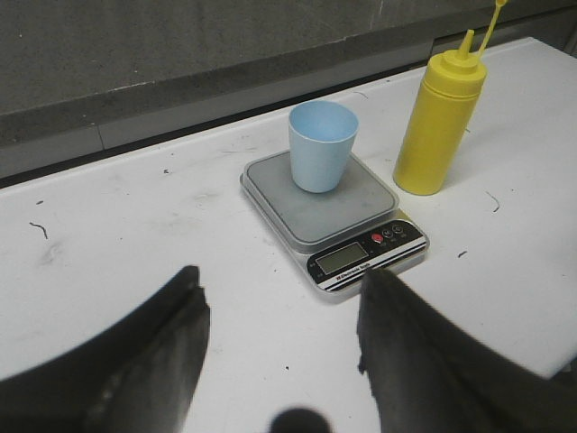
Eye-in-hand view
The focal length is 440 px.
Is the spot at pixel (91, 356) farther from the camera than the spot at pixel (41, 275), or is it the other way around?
spot at pixel (41, 275)
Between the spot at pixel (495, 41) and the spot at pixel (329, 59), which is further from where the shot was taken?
spot at pixel (495, 41)
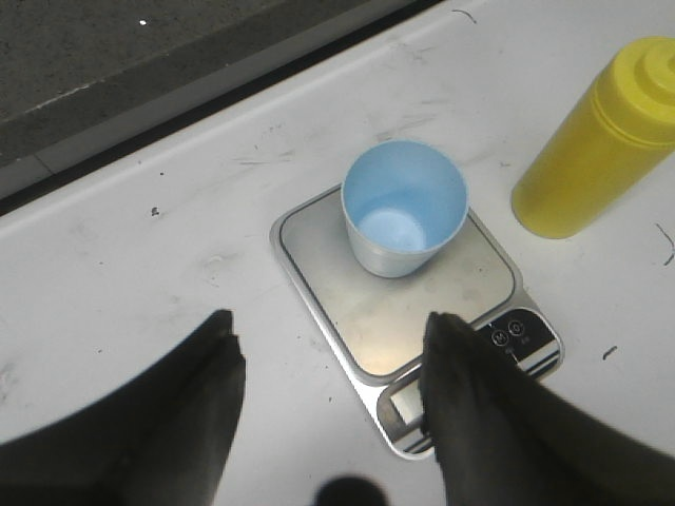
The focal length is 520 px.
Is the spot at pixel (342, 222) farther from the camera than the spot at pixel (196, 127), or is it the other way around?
spot at pixel (196, 127)
